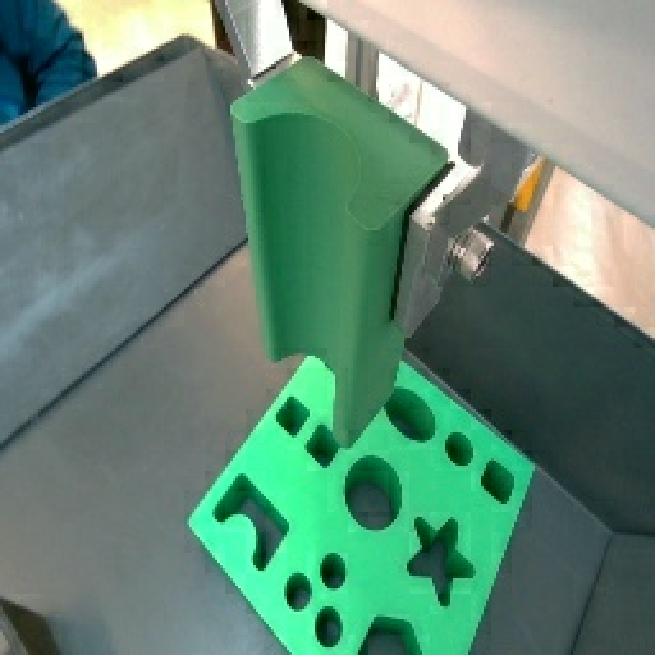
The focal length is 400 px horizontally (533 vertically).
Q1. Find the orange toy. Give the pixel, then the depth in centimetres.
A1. I'd need a view that shows the orange toy, and this one doesn't.

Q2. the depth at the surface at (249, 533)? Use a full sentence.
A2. From where the picture was taken, the surface at (249, 533) is about 34.3cm away.

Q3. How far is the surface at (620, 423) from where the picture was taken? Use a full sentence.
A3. From the viewpoint of this photo, the surface at (620, 423) is 34.8cm away.

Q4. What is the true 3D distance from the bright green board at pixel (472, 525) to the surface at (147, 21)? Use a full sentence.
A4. In the real scene, the bright green board at pixel (472, 525) and the surface at (147, 21) are separated by 163.0cm, point to point.

